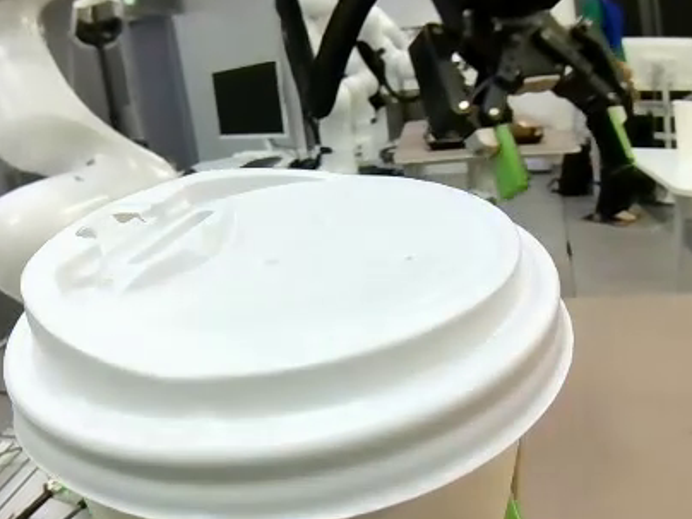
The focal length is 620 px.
How far is the held cup at (x=288, y=413) from me, looking through this camera? [inches]
Answer:
Maybe 2.7 inches.
How far is the spot at pixel (x=584, y=379) from me, looking through this camera? [inches]
Answer:
Maybe 23.5 inches.
How far is the spot at pixel (x=554, y=375) from me, looking through this camera? [inches]
Answer:
Maybe 3.4 inches.
